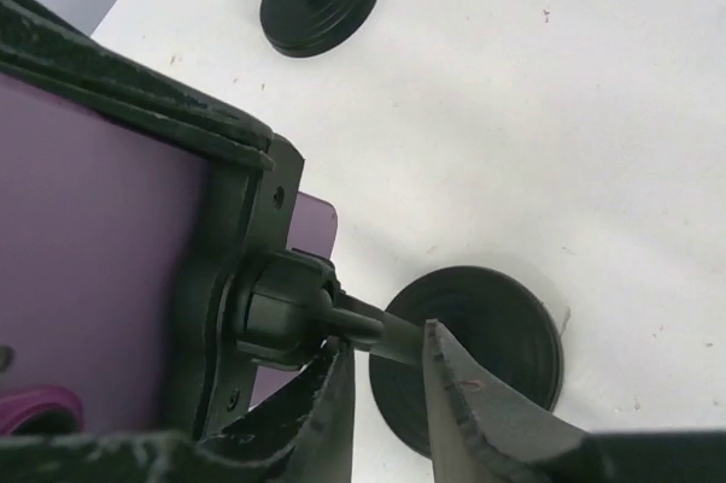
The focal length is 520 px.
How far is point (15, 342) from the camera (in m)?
0.078
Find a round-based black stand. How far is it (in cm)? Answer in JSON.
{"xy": [316, 7], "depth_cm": 43.2}
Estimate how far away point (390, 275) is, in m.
0.340
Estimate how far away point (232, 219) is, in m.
0.108
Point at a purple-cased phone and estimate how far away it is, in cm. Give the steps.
Location: (44, 199)
Edges: (47, 94), (47, 411)
Apparent span = 411 - 94 = 317 px
Actual span ≈ 5.1 cm
Distance = focal length · actual span / apparent span = 520 · 5.1 / 317 = 8.4 cm
